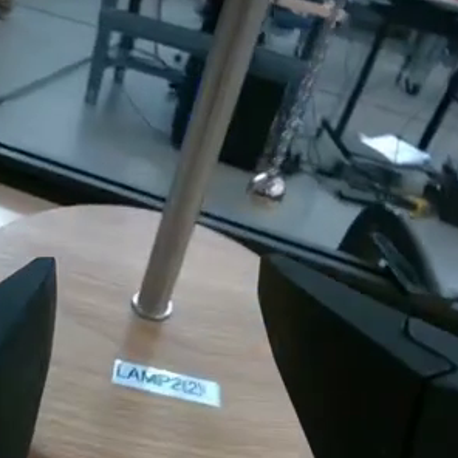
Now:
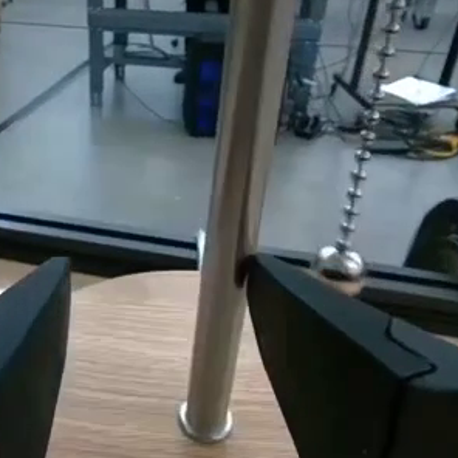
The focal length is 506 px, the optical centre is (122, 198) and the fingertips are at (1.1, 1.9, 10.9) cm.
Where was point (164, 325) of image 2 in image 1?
[129, 242]
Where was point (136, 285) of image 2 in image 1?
[111, 212]
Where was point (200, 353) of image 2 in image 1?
[155, 260]
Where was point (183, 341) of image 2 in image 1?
[142, 254]
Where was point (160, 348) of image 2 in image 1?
[123, 255]
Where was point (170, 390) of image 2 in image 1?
[127, 283]
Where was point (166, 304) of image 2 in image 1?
[132, 228]
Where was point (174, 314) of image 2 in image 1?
[137, 236]
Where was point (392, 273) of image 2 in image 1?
[320, 250]
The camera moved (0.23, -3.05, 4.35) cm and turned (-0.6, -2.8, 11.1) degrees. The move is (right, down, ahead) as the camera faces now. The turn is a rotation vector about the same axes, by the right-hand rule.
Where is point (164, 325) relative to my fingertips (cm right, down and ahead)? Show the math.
In image 1: (129, 242)
Lens distortion: small
Without the rotation = (129, 242) rotated by (0.6, 2.8, -11.1) degrees = (161, 232)
Shift in y = 232 − 325 = -93 px
Pixels from centre = 232 − 198 = 34 px
Depth = (focal length × move down − pixels from centre × move ahead) ÷ shift = (506 × (-3.05) − 34 × 4.35) ÷ (-93) = (-1543.3 − 147.9) ÷ (-93) = -1691.2 ÷ (-93) = 18.2 cm
Right of the camera = (x − centre x) × depth ÷ focal length = (164 − 122) × 18.2 ÷ 506 = 1.5 cm
Down from the camera = (y − centre y) × depth ÷ focal length = (325 − 198) × 18.2 ÷ 506 = 4.6 cm
From the fingertips = (right, down, depth) − fingertips = (1.5, 4.6, 18.2) − (1.1, 1.9, 10.9) = (0.4, 2.7, 7.3) cm
Between the fingers? no
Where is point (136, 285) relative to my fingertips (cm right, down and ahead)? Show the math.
In image 1: (111, 212)
Lens distortion: small
Without the rotation = (111, 212) rotated by (0.6, 2.8, -11.1) degrees = (138, 206)
Shift in y = 206 − 285 = -79 px
Pixels from centre = 206 − 198 = 8 px
Depth = (focal length × move down − pixels from centre × move ahead) ÷ shift = (506 × (-3.05) − 8 × 4.35) ÷ (-79) = (-1543.3 − 34.8) ÷ (-79) = -1578.1 ÷ (-79) = 20.0 cm
Right of the camera = (x − centre x) × depth ÷ focal length = (136 − 122) × 20.0 ÷ 506 = 0.6 cm
Down from the camera = (y − centre y) × depth ÷ focal length = (285 − 198) × 20.0 ÷ 506 = 3.4 cm
From the fingertips = (right, down, depth) − fingertips = (0.6, 3.4, 20.0) − (1.1, 1.9, 10.9) = (-0.5, 1.5, 9.1) cm
Between the fingers? no
